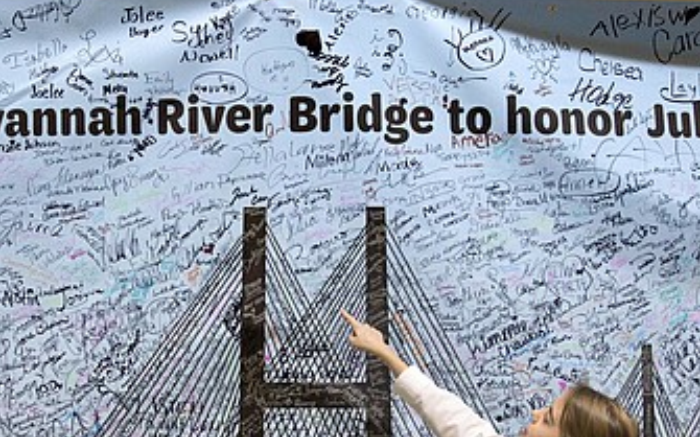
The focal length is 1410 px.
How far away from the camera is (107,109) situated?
294 centimetres

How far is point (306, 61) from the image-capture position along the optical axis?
299 centimetres

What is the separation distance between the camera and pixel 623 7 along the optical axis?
3.09m

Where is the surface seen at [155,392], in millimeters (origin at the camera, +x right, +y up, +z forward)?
(-400, -357, 2866)

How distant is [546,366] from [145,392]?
833mm

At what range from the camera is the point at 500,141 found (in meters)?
3.00

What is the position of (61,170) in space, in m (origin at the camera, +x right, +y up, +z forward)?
(-0.60, 0.10, 2.92)

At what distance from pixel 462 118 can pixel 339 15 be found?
0.34m

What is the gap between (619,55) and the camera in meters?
3.07

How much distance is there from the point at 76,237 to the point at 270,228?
40 centimetres

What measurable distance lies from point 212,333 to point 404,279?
1.36 feet

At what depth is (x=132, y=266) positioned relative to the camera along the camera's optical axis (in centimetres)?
290

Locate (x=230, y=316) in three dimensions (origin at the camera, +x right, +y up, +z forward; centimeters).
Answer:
(-25, -20, 290)

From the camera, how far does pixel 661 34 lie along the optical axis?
308cm

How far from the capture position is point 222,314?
2901mm

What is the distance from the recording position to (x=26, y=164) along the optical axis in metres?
2.92

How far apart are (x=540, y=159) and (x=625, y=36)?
33 centimetres

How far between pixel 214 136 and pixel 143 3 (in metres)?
0.33
